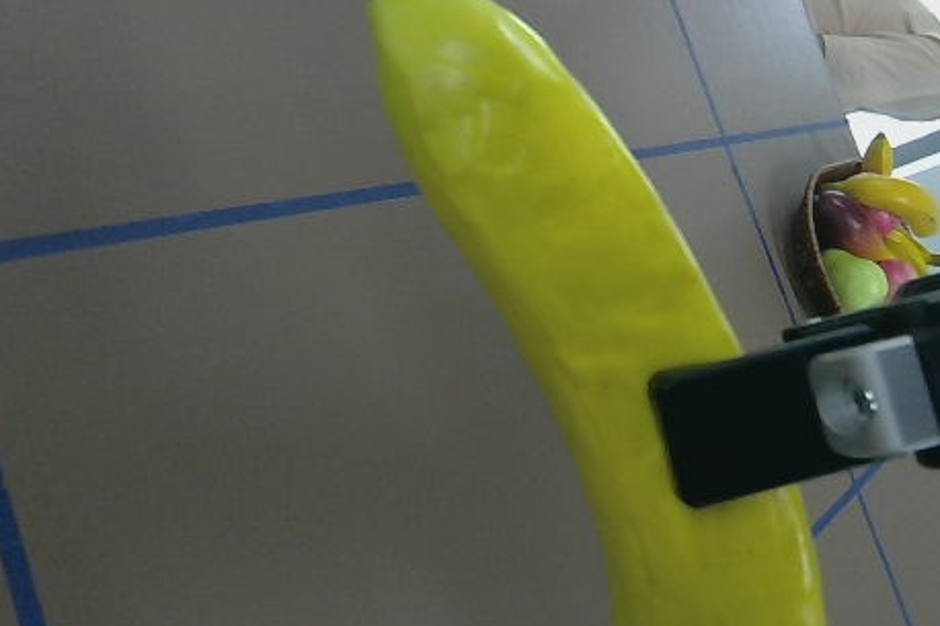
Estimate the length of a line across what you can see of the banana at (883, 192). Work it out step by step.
Actual size ≈ 12.2 cm
Opposite edges: (851, 176), (939, 220)
Size in the image = √((939 − 851)² + (220 − 176)²) = 98 px
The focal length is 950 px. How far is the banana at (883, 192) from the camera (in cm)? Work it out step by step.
Depth = focal length × actual size / size in the image = 950 × 12.2 / 98 = 118.3 cm
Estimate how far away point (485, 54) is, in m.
0.163
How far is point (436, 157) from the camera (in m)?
0.162
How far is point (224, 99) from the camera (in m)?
0.564
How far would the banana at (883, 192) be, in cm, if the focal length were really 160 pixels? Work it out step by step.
Depth = focal length × actual size / size in the image = 160 × 12.2 / 98 = 19.9 cm
